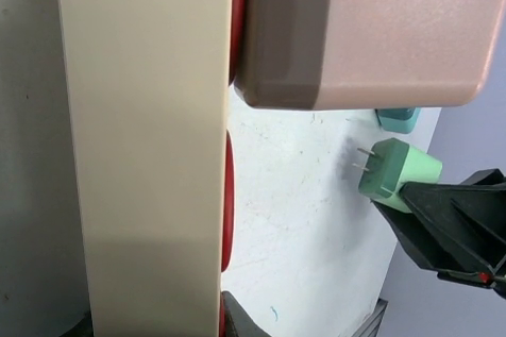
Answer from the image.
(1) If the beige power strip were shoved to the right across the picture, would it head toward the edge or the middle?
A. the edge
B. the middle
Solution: B. the middle
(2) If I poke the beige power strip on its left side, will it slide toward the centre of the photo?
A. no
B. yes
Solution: B. yes
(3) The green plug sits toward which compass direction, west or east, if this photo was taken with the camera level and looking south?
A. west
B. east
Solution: A. west
